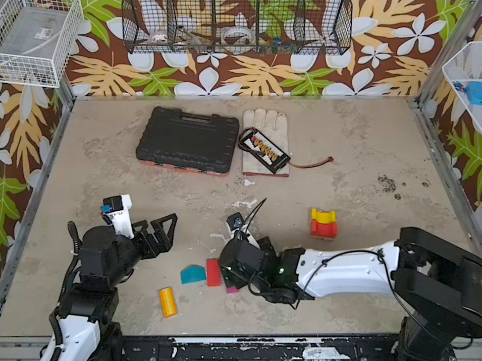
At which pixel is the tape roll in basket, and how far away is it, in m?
(237, 35), 1.000 m
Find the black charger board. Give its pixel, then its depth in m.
(265, 151), 1.056 m
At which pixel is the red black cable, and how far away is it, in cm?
(331, 158), 107.4 cm
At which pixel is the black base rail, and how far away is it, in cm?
(213, 358), 76.3 cm
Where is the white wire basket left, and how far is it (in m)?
(29, 37), 0.873 m
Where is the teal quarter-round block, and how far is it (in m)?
(189, 275), 0.864 m
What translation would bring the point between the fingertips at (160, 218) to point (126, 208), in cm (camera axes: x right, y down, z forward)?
-5.3, -3.8, -8.3
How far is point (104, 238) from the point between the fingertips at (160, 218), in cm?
19.7
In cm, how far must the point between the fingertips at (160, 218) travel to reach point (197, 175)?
21.5
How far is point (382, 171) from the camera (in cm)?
105.9
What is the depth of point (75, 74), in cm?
119.3
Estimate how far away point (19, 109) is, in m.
0.983
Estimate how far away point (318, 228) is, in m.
0.905
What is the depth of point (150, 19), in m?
1.001
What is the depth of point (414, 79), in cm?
121.5
